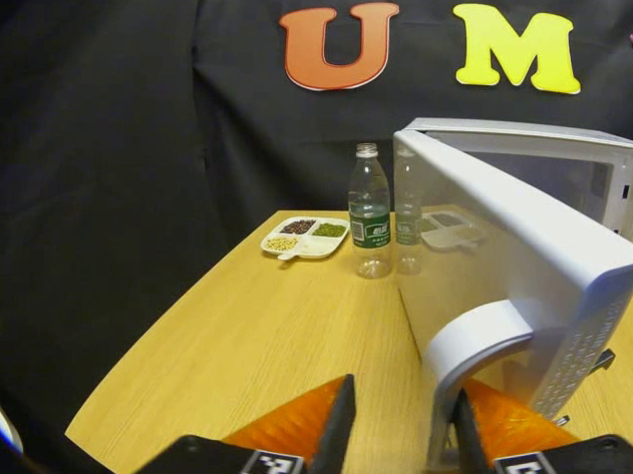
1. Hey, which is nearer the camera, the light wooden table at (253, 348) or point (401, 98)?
light wooden table at (253, 348)
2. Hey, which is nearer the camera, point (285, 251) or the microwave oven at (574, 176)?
microwave oven at (574, 176)
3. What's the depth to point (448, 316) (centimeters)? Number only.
19.3
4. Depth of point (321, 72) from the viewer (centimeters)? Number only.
69.1
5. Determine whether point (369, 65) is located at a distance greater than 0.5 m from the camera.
yep
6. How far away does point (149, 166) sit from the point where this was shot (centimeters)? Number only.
69.3
